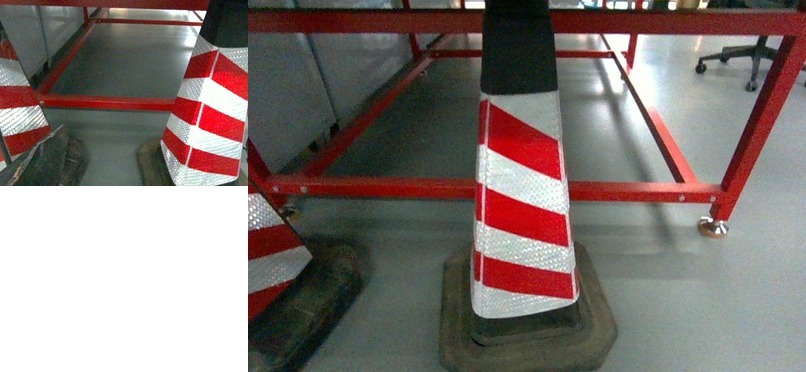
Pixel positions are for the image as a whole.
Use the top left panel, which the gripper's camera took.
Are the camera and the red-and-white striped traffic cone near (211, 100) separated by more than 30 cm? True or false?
True

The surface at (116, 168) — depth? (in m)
About 0.816 m

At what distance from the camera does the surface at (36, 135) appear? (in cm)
About 63.8 cm

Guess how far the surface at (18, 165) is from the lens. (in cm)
About 7.4 cm

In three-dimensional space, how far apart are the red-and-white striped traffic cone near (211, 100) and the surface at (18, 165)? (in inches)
About 19.6 in

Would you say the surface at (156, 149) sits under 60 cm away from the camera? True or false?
False

